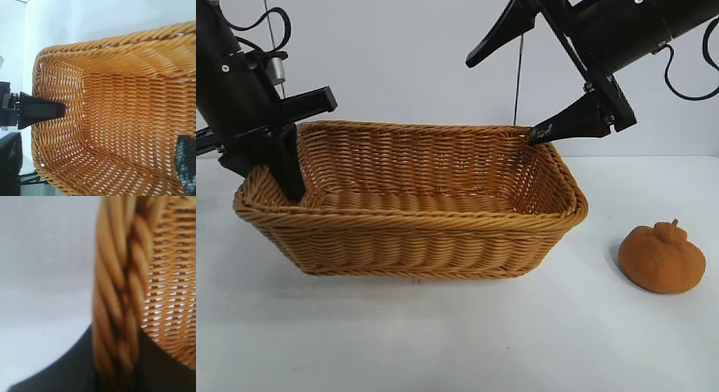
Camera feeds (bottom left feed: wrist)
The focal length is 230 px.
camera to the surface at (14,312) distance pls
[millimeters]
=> 229 millimeters
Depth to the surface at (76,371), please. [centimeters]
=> 7.0 centimeters
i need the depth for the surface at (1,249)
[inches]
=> 8.0 inches
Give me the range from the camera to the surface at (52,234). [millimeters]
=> 209 millimeters
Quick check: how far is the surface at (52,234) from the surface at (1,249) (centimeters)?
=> 4.5 centimeters
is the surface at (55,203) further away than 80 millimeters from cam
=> yes
